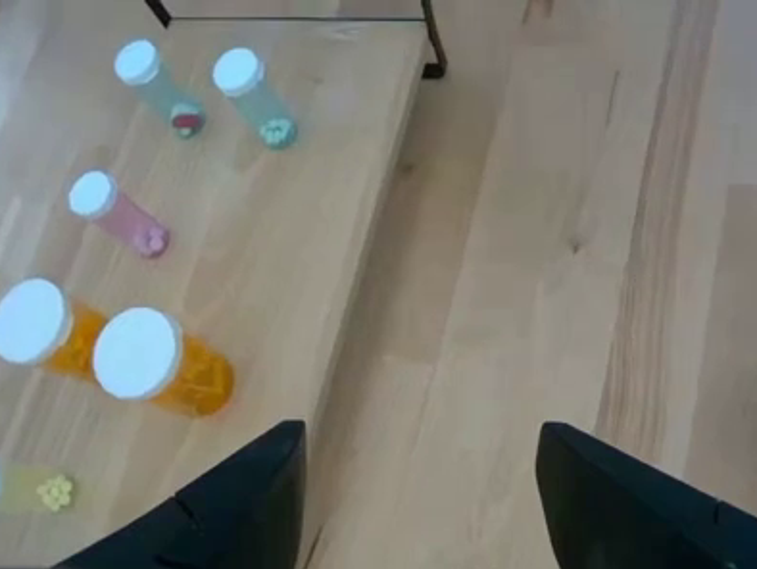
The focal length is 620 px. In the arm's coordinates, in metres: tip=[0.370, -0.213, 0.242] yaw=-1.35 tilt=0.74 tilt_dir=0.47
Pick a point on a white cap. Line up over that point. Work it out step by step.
White cap: at (139, 346)
Spot straight below the gripper: (485, 548)
Gap right in the picture ~ -0.152 m
Gap up in the picture ~ 0.086 m
Picture right, in the arm's axes = (cos(yaw), sin(yaw)) = (cos(-1.35), sin(-1.35)) = (0.219, -0.976)
Picture up, in the arm's axes = (-sin(yaw), cos(yaw)) = (0.976, 0.219)
Move = gap right * picture right + gap up * picture up = -0.152 * (0.219, -0.976) + 0.086 * (0.976, 0.219) = (0.051, 0.167) m
Goal = tip + move = (0.370, -0.213) + (0.051, 0.167) = (0.421, -0.046) m
Distance to move = sqrt(0.051**2 + 0.167**2) = 0.175 m
Lined up already (within 0.02 m)? 0.175 >= 0.02, so no
